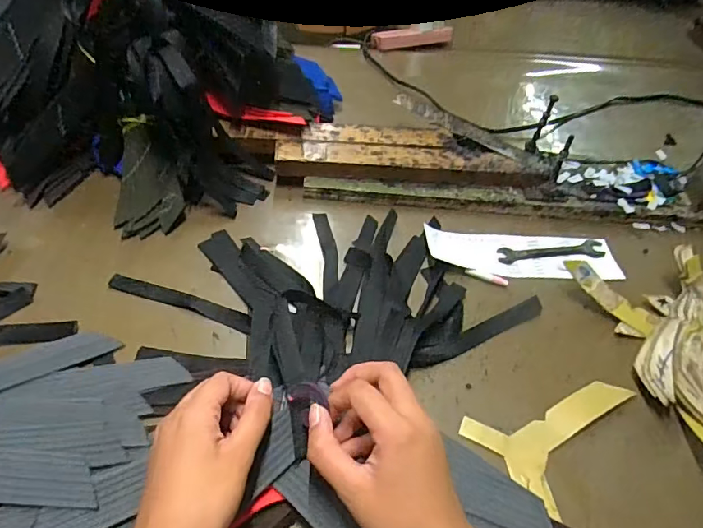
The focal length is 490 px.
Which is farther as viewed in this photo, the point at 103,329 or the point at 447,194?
the point at 447,194

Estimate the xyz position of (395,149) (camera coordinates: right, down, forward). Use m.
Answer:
(0.052, -0.135, 0.576)

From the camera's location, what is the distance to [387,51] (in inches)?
33.99

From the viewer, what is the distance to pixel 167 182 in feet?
1.741

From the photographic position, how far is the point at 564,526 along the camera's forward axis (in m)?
0.349

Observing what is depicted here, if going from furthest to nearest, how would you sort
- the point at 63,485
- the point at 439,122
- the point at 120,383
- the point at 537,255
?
the point at 439,122 > the point at 537,255 > the point at 120,383 > the point at 63,485

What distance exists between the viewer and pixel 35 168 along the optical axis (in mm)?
530

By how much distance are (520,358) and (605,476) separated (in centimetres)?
11.4

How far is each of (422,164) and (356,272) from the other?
161mm

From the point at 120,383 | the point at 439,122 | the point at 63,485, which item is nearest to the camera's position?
the point at 63,485

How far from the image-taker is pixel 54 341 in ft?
1.366

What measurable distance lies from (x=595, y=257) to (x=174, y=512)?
1.577 feet

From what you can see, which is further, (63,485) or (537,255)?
(537,255)

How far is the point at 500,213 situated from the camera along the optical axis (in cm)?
57.0

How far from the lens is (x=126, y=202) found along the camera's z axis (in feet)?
1.729

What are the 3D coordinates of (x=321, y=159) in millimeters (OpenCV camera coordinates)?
(-34, -120, 560)

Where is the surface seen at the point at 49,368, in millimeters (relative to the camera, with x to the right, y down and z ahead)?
(-244, 85, 394)

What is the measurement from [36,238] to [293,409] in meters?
0.346

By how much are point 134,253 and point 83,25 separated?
23.5 cm

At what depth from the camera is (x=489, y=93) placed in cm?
95.6

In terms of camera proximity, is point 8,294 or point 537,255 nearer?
point 8,294

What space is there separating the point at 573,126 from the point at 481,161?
252mm

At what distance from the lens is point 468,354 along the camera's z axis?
0.448 meters
